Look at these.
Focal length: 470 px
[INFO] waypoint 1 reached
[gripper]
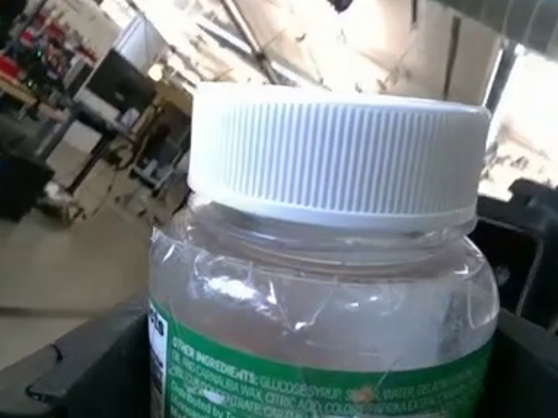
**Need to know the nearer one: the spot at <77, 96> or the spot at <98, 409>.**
The spot at <98, 409> is closer to the camera.

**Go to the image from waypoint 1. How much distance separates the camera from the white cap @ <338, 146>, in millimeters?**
Its depth is about 64 mm.

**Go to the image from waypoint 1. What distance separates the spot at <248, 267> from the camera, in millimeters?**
Around 68 mm.

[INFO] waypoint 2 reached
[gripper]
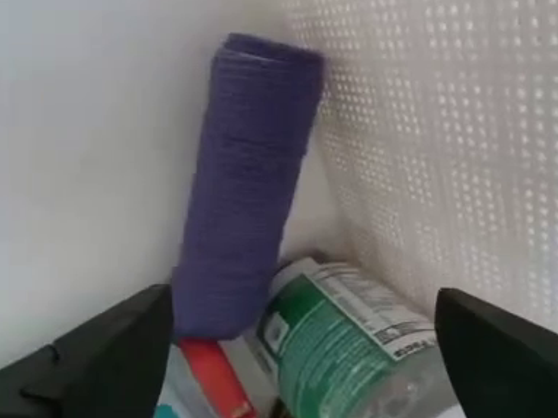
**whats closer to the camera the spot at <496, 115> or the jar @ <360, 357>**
Should be the spot at <496, 115>.

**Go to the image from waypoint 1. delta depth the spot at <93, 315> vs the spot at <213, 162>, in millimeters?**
It's 3001 mm farther away.

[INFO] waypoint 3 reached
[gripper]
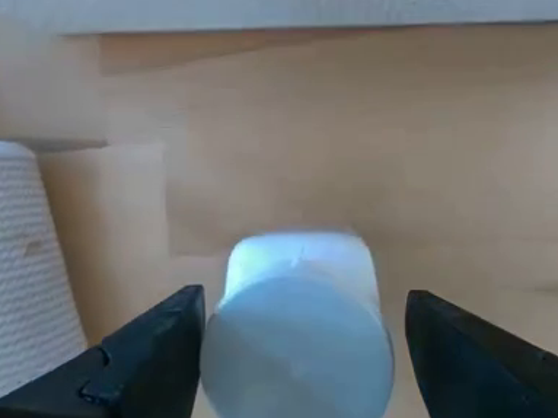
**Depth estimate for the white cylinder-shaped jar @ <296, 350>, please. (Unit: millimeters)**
Roughly 92 mm.

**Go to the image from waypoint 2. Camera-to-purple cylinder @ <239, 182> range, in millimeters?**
Roughly 158 mm.

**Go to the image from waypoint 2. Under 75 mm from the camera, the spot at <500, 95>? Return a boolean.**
False

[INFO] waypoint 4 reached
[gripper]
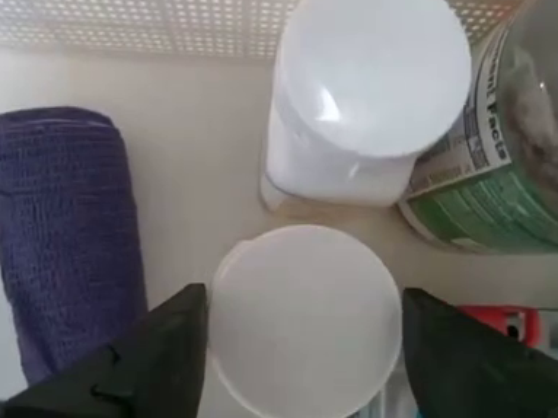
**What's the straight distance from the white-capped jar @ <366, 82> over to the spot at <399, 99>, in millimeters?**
Close to 7 mm.

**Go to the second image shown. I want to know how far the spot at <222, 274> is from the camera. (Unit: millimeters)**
The spot at <222, 274> sits about 167 mm away.

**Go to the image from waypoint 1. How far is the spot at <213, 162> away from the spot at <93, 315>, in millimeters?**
Somewhere around 3318 mm.

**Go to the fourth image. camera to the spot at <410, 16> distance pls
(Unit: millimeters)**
92 mm.

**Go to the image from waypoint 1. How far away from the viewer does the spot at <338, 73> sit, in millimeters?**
The spot at <338, 73> sits about 4842 mm away.

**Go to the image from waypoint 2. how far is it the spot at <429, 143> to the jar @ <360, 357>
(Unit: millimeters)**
Around 75 mm.

